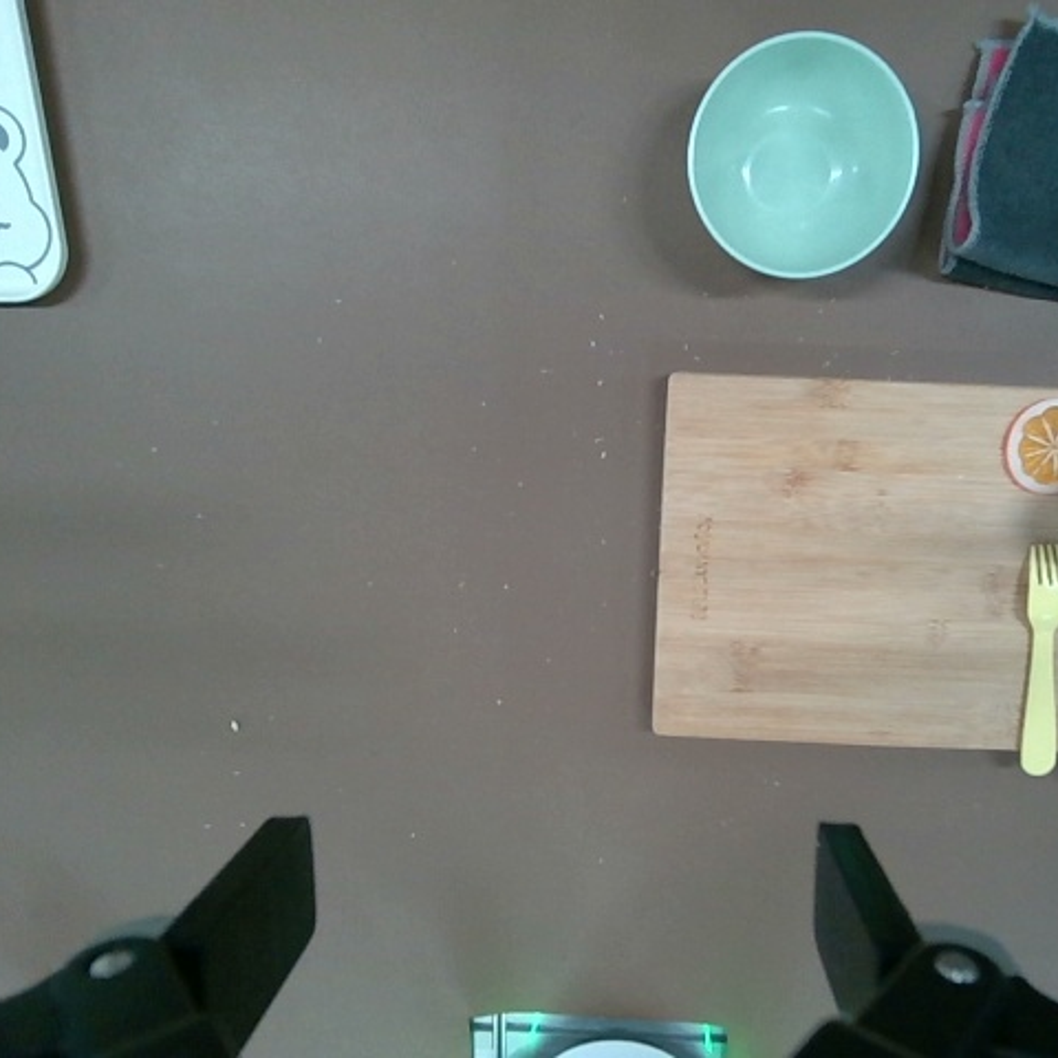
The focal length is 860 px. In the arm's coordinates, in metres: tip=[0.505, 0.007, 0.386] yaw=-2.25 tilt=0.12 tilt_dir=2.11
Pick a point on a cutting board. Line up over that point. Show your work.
Cutting board: pixel (847, 538)
Going straight down, the gripper lands at: (631, 489)
Offset right in the picture ≈ 0.135 m
Offset up in the picture ≈ -0.030 m
Picture right, in the arm's axes = (cos(yaw), sin(yaw)) = (cos(-2.25), sin(-2.25)) = (-0.628, -0.778)
Picture up, in the arm's axes = (-sin(yaw), cos(yaw)) = (0.778, -0.628)
Move = offset right · picture right + offset up · picture up = 0.135 · (-0.628, -0.778) + (-0.030) · (0.778, -0.628) = (-0.108, -0.086) m
Goal = tip + move = (0.505, 0.007) + (-0.108, -0.086) = (0.397, -0.079) m
Distance to move = √((-0.108)² + (-0.086)²) = 0.138 m
Lined up before moving (within 0.02 m)? 0.138 ≥ 0.02, so no
